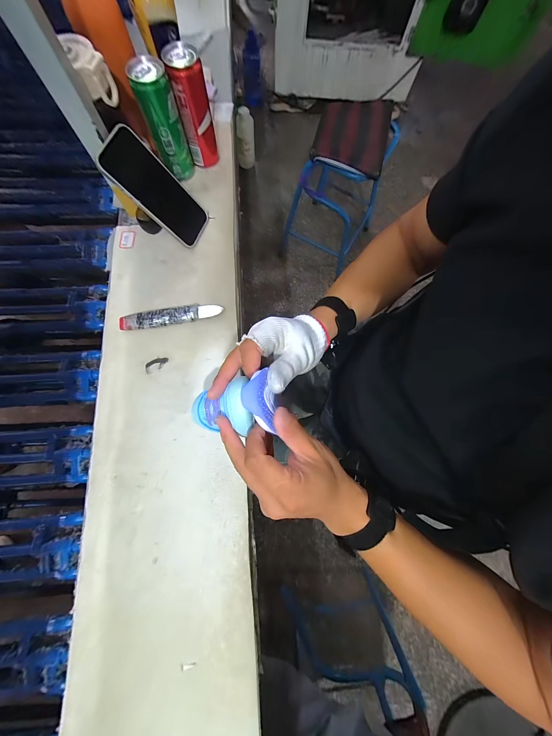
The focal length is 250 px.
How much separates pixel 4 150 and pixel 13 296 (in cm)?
38.5

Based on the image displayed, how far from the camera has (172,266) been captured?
0.447m

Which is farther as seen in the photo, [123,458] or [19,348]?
[19,348]

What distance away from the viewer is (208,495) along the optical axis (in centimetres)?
36.3

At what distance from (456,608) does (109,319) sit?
56.9cm

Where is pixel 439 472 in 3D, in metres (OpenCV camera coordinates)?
(0.168, 0.107, 0.255)

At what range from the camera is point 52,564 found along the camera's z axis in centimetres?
38.9

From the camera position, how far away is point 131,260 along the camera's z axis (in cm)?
44.1

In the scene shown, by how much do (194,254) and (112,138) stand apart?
17.4 centimetres

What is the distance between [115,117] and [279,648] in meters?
1.404

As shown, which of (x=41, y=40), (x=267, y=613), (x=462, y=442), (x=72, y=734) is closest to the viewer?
(x=462, y=442)

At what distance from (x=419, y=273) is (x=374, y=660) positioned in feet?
4.406

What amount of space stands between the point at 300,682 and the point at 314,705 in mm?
68

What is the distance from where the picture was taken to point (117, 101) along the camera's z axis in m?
0.344

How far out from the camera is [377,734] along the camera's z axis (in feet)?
1.482

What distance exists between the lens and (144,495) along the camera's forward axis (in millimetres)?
357

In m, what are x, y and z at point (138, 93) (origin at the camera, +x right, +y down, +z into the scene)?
(-0.197, -0.396, 0.358)

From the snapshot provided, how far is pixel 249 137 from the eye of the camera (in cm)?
128.7

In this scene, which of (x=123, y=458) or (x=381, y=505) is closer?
(x=381, y=505)

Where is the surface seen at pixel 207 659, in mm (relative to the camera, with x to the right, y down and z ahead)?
(-87, 369, 315)

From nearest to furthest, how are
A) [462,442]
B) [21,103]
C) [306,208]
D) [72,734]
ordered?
1. [462,442]
2. [72,734]
3. [21,103]
4. [306,208]

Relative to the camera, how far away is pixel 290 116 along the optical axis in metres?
1.482

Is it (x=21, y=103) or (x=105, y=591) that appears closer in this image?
(x=105, y=591)
